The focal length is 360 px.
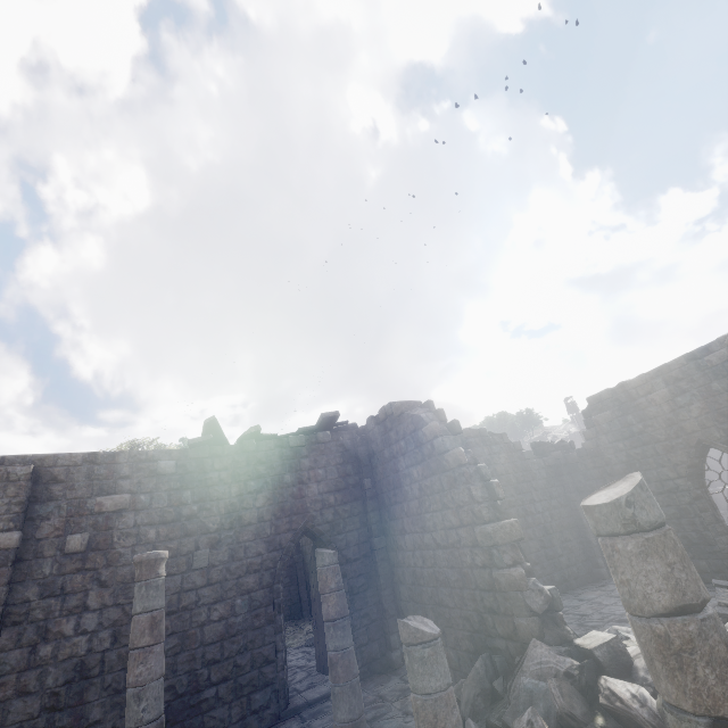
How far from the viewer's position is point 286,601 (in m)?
18.0

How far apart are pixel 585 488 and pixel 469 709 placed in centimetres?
1148

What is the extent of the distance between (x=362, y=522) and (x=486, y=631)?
493 centimetres

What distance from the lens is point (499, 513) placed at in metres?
7.88

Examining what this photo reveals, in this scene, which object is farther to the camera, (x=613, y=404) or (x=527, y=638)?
(x=613, y=404)

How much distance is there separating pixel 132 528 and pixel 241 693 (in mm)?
4769

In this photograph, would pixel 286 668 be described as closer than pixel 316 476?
Yes

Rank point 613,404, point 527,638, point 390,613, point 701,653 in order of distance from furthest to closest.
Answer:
point 613,404
point 390,613
point 527,638
point 701,653

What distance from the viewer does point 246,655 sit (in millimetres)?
9047

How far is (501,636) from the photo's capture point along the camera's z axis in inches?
285

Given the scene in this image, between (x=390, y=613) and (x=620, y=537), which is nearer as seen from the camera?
(x=620, y=537)

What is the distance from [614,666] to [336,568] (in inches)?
200

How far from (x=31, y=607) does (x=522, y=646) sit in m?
10.3

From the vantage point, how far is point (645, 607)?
2.50 metres

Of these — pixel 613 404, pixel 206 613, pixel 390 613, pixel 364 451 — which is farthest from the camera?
pixel 613 404

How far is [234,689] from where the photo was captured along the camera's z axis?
867 cm

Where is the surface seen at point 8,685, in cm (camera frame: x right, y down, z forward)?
(-716, 647, 733)

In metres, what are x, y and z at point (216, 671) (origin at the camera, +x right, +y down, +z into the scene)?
(-3.52, 7.34, 8.69)

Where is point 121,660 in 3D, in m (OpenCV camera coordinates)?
(-5.42, 6.61, 8.12)

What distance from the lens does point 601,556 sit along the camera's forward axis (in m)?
14.7

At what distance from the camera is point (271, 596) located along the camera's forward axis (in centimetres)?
984

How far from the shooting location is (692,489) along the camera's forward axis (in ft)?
40.0

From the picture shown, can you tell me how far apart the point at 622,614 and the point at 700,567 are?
394 centimetres
